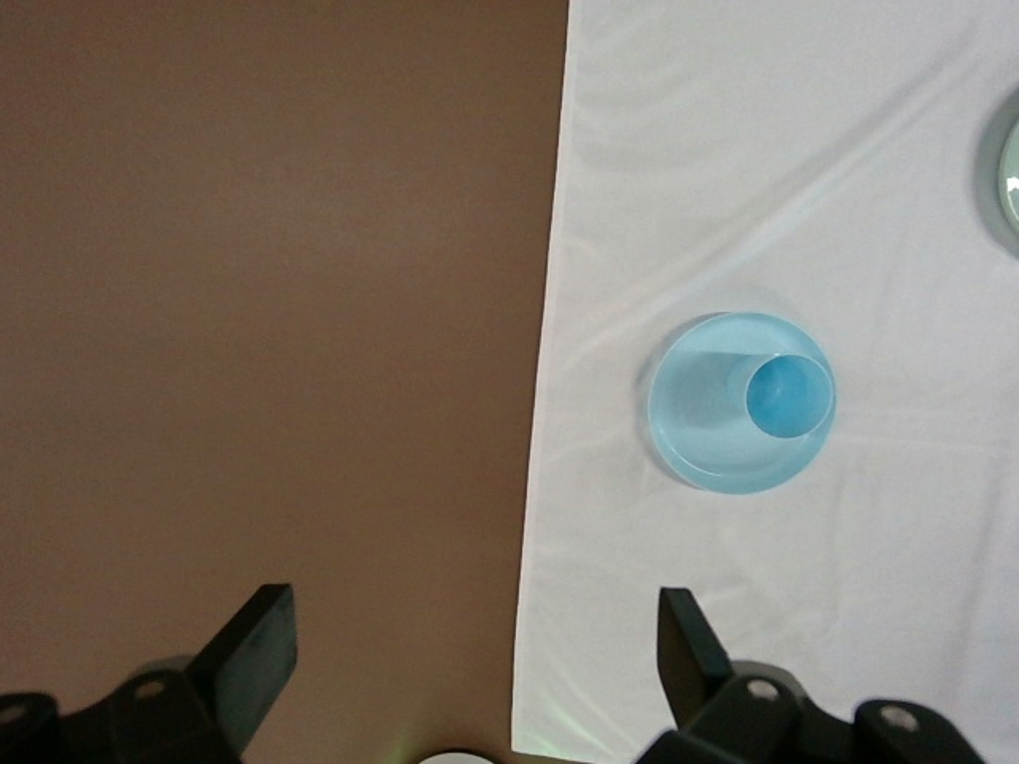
Holding the camera still, in which sideways direction must the cup be moved to be centred in the image?

Left.

The cup narrower than 0.098 m?

Yep.

Which direction must the blue plate at (693, 432) be moved, horizontally, to be centred in the photograph?

Left.

